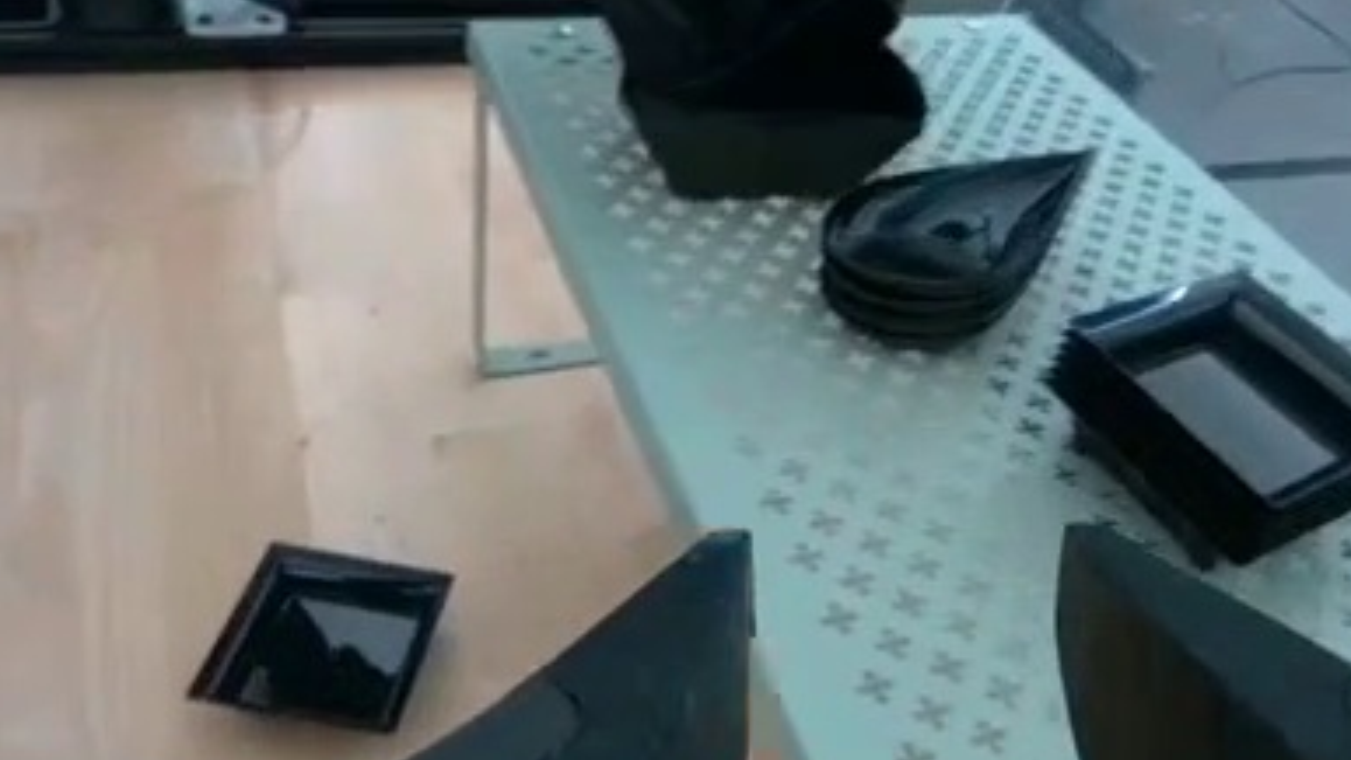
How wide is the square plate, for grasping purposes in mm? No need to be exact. 63 mm
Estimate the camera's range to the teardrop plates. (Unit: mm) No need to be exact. 293 mm
